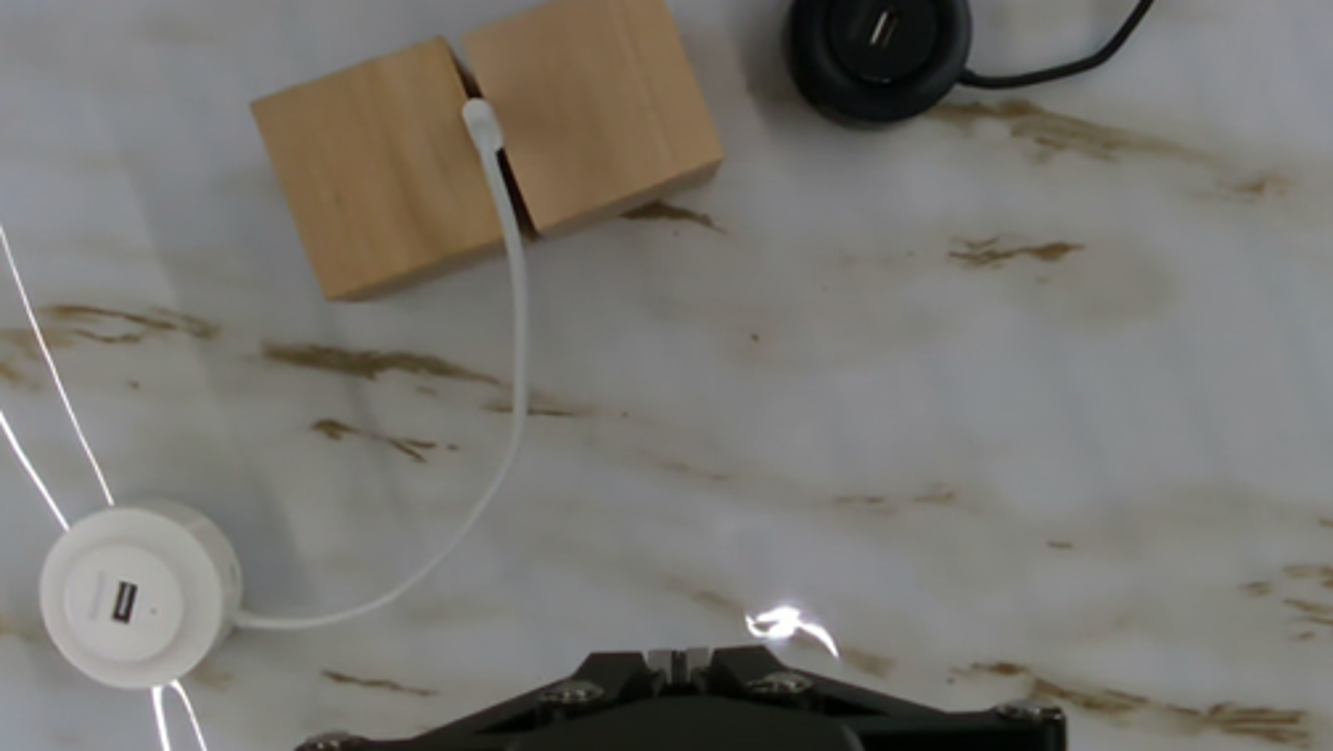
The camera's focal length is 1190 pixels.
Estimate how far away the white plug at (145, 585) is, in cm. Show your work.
Real size ≈ 6.1 cm
Endpoints: (70, 660), (209, 522)
Apparent size = √((209 - 70)² + (660 - 522)²) = 196 px
Distance = focal length × real size / apparent size = 1190 × 6.1 / 196 = 37.0 cm
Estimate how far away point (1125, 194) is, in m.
0.415
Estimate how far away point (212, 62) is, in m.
0.400
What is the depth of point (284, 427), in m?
0.405
